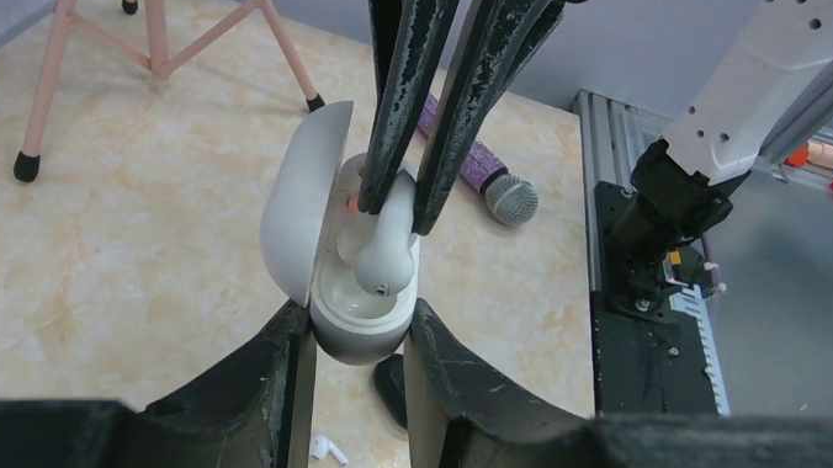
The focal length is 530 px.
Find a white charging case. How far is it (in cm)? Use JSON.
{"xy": [361, 322], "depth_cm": 11.4}
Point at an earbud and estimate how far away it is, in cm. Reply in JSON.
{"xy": [324, 448], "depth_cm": 38.8}
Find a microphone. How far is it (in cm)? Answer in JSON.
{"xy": [507, 190], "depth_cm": 56.5}
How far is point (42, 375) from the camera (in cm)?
38.8
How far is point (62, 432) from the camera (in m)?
0.033
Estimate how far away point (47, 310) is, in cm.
42.0
